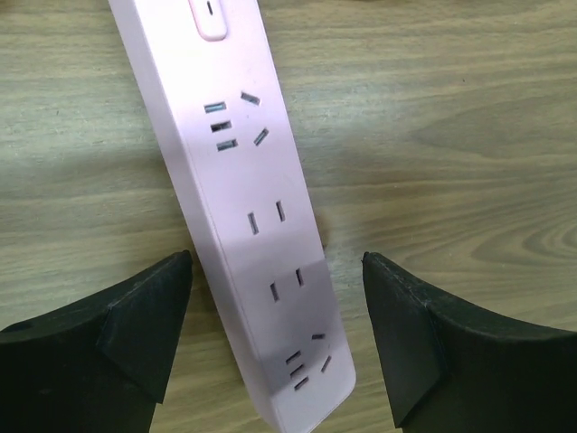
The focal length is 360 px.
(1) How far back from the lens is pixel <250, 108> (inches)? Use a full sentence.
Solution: From the lens, pixel <250, 108> is about 4.9 inches away.
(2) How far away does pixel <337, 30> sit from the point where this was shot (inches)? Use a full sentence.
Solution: Pixel <337, 30> appears at a camera distance of 6.2 inches.
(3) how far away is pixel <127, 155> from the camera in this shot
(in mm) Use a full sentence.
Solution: The estimated depth of pixel <127, 155> from the camera is 144 millimeters.
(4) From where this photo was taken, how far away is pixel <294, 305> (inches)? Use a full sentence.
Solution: The z-distance from the camera to pixel <294, 305> is 5.4 inches.
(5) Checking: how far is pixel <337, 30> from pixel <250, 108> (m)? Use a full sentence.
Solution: The actual distance between pixel <337, 30> and pixel <250, 108> is close to 0.066 meters.
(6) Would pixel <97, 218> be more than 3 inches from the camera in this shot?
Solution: Yes.
